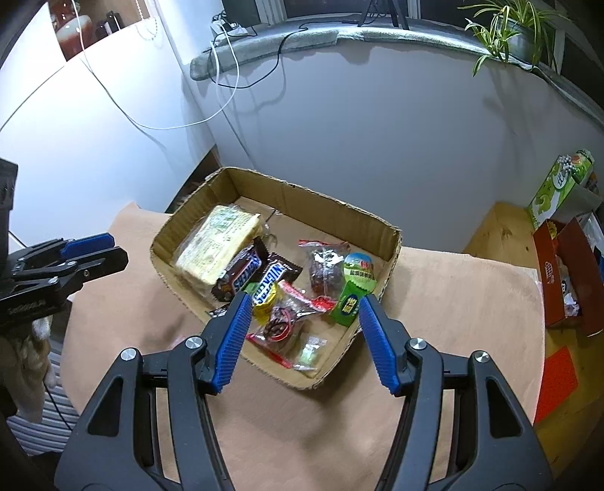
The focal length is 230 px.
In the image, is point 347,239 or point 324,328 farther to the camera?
point 347,239

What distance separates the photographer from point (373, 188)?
70.5 centimetres

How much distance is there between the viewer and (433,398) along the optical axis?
0.154 feet

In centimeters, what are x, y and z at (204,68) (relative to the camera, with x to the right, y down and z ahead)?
(-27.1, -46.5, 46.5)

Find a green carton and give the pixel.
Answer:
(558, 185)

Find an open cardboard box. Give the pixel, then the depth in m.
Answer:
(324, 206), 0.253 m

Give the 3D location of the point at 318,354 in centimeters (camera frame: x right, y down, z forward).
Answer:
(1.4, 11.2, 20.5)

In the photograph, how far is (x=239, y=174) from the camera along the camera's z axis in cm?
30.5

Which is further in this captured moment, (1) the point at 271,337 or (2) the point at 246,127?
(2) the point at 246,127

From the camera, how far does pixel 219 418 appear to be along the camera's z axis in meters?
0.187

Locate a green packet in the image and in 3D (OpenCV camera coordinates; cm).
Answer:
[355, 289], at (4.9, 4.8, 21.4)

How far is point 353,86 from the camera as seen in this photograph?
45.1cm

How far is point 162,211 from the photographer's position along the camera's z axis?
578 mm

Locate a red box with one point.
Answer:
(566, 279)

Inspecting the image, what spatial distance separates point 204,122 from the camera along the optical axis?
652 millimetres

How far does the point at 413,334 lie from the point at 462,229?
2.284 ft

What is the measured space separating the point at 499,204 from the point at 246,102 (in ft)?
2.763

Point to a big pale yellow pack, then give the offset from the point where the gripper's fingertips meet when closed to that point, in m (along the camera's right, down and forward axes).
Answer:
(219, 241), offset (-0.101, -0.033, 0.134)

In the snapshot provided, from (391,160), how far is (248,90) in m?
0.441

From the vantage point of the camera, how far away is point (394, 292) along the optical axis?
238 millimetres

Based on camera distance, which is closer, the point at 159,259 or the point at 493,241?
the point at 159,259

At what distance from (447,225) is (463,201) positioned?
0.131 meters

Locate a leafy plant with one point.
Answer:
(509, 30)
